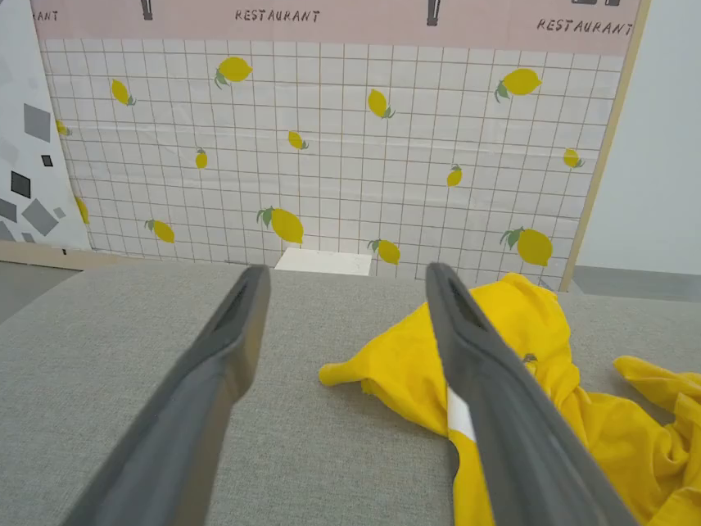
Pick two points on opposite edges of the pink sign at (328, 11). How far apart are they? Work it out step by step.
True size: about 121.9 cm
Opposite edges: (34, 11), (636, 11)
Size in the image = 636 - 34 = 602 px
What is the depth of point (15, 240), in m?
1.124
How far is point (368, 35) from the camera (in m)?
0.783
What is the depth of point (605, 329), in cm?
37.8
